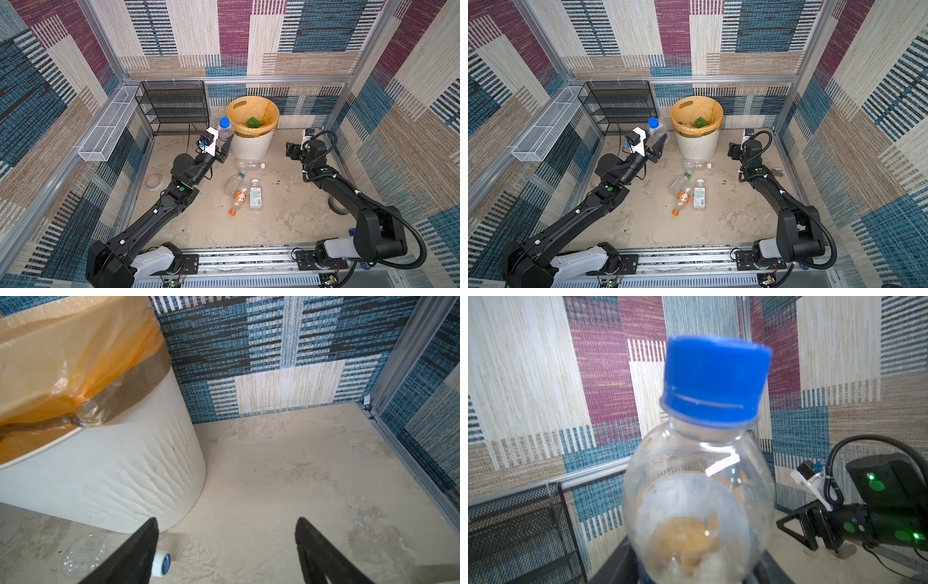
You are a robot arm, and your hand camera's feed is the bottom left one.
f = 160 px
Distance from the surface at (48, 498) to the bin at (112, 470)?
0.056 m
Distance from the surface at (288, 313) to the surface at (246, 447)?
0.264 m
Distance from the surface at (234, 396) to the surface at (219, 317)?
0.172 m
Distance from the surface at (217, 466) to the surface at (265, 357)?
0.254 m
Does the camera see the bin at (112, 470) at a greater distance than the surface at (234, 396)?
No
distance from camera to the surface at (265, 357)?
0.364 m
